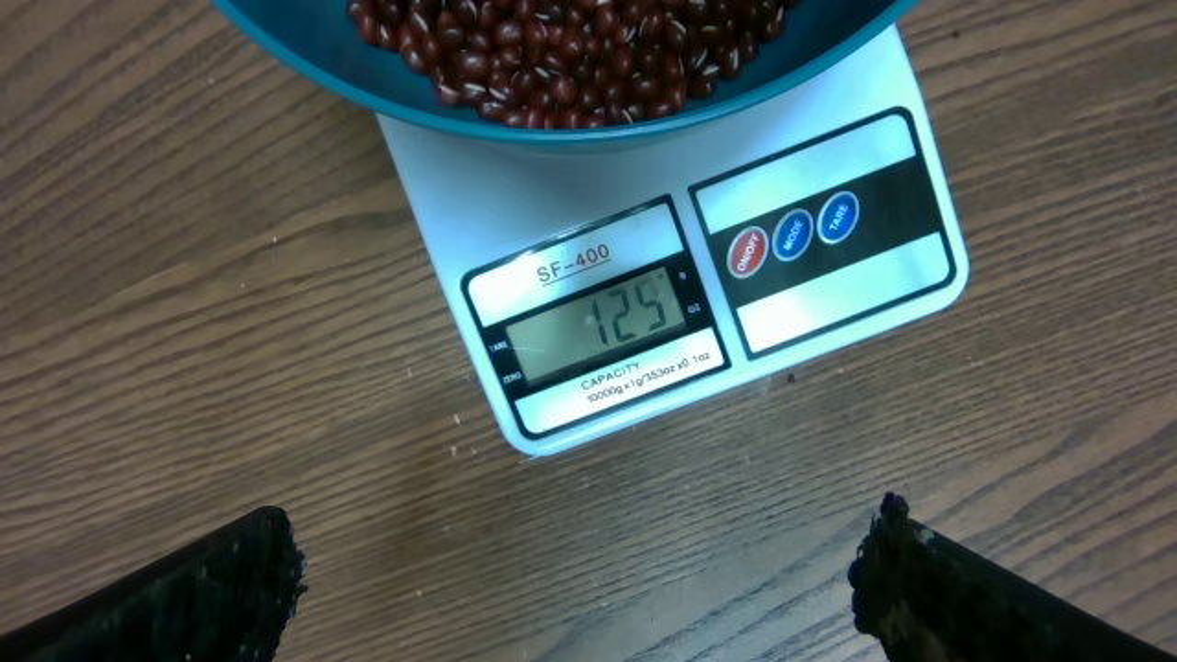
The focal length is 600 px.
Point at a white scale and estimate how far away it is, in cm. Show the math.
Position in the image: (659, 267)
Endpoints: (445, 294), (925, 117)
Size in pixels = sqrt((925 - 445)^2 + (294 - 117)^2) = 512 px
Real size ≈ 15.2 cm
Distance = focal length * real size / size in pixels = 600 * 15.2 / 512 = 17.8 cm
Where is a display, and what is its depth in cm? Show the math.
Position in the image: (631, 311)
Endpoints: (518, 354), (675, 295)
Size in pixels = sqrt((675 - 518)^2 + (354 - 295)^2) = 168 px
Real size ≈ 5.1 cm
Distance = focal length * real size / size in pixels = 600 * 5.1 / 168 = 18.2 cm
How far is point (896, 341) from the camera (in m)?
0.197
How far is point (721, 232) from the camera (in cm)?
17.9
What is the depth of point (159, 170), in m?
0.205
